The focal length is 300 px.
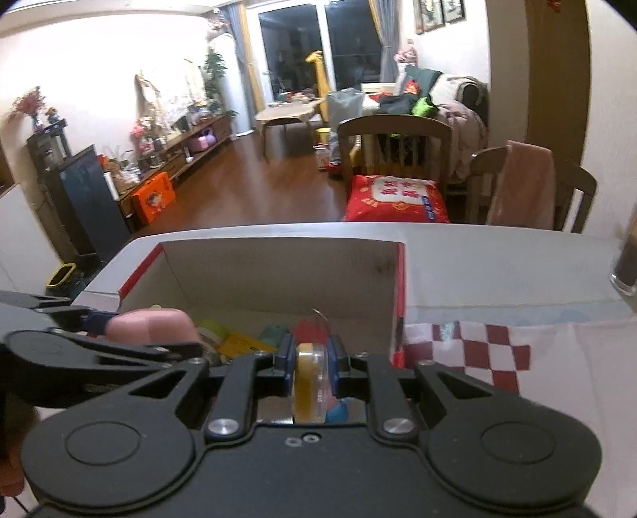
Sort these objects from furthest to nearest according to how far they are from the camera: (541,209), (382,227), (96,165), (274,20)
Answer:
(274,20) → (96,165) → (541,209) → (382,227)

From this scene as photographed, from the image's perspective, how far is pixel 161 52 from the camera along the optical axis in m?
2.513

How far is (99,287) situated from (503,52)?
2.176m

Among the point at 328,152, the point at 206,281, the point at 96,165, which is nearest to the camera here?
the point at 206,281

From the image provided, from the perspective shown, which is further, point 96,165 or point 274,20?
point 274,20

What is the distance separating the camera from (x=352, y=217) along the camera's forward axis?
3.023 ft

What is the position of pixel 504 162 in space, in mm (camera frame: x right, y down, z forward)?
(543, -309, 667)

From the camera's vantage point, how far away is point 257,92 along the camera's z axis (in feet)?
13.136

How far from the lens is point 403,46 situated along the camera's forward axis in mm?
3318

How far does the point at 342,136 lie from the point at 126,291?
1.036 metres

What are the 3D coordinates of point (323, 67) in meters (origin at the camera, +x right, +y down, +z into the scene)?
(0.164, -3.078, 3.683)

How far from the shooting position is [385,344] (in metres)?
0.296

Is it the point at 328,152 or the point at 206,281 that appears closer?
the point at 206,281

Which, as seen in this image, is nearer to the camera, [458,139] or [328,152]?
[458,139]

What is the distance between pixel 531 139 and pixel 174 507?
2.256 m

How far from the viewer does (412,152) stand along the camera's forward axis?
1492mm

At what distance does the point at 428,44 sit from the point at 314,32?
190.2 centimetres

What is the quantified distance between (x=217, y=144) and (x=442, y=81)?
2968 mm

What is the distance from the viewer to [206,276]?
344 millimetres

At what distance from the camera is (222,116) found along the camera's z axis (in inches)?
144.78

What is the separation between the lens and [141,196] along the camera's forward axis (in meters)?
2.220

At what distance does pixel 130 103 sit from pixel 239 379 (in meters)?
3.459

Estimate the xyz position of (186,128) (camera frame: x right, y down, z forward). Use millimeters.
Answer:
(-1588, -1830, 3210)
